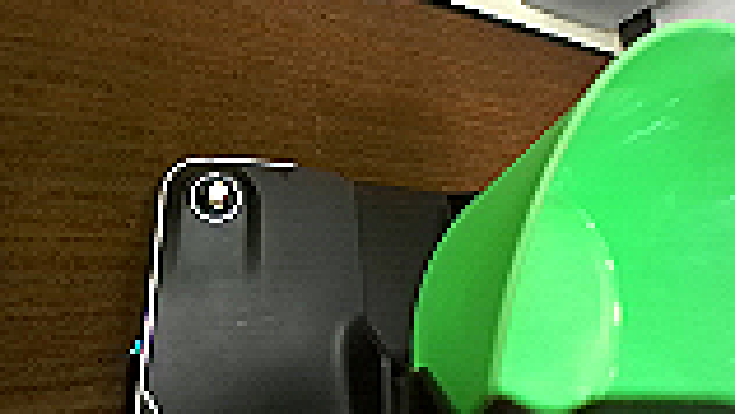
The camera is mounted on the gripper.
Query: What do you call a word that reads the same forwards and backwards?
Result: A palindrome
Query: Guess how far the point at [625, 248] is from the lens. A rough figure will do.
Result: approximately 18 cm
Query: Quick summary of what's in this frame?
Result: A shiny bright green curved object, like a cup or bowl, sits next to a black plastic part with a round fastener, over a dark brown wood-grain surface.
Query: hey which is further back, the point at [225, 360] or the point at [244, 34]
Result: the point at [244, 34]
Query: In three-dimensional space, how far apart are the point at [625, 248] and the point at [188, 276]? A rough figure will do.
Result: approximately 40 cm
